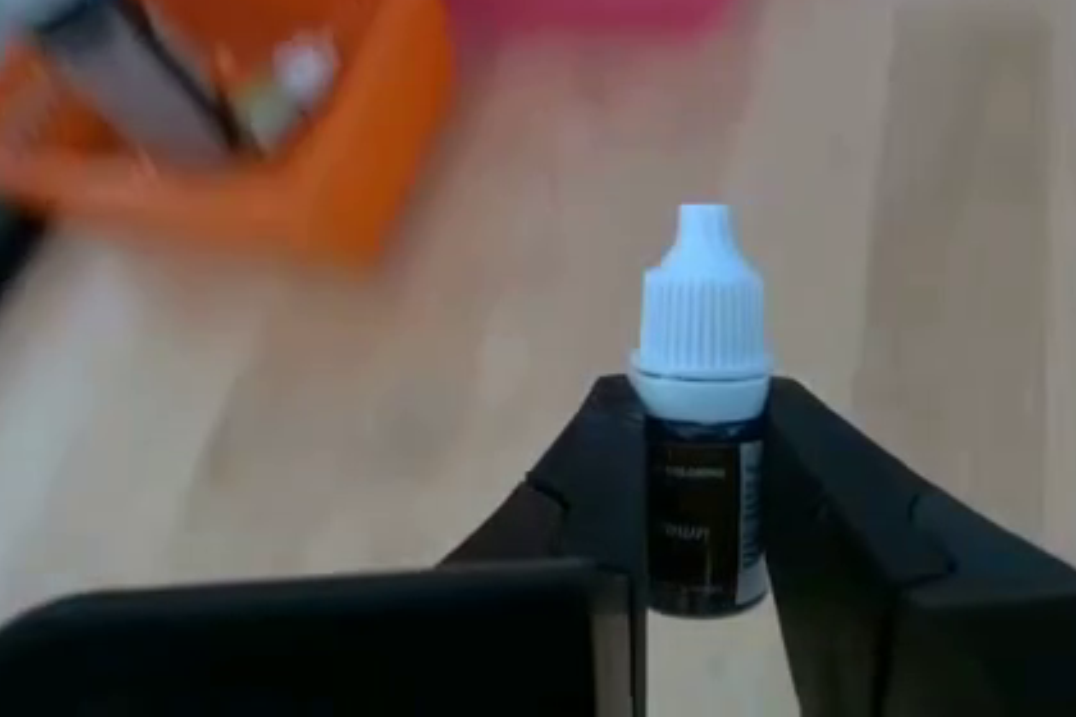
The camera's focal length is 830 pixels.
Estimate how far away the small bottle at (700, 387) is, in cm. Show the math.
Actual span ~ 4.7 cm
Edge pixels: (700, 206), (700, 615)
Apparent span = 615 - 206 = 409 px
Distance = focal length * actual span / apparent span = 830 * 4.7 / 409 = 9.5 cm
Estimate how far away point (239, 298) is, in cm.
28.1
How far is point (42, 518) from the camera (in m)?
0.252
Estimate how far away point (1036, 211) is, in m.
0.239
